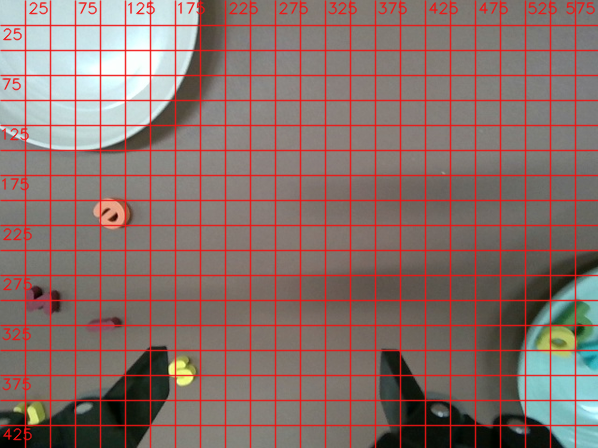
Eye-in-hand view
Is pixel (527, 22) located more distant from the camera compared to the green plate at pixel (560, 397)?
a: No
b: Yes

a

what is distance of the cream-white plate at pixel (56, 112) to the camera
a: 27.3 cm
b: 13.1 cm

a

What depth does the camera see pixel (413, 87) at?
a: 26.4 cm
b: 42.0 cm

a

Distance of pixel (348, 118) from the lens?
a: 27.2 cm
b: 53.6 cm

a

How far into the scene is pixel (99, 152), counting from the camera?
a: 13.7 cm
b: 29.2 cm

b

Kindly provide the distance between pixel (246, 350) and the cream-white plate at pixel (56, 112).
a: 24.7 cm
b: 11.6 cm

a

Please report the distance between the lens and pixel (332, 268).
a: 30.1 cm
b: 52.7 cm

a

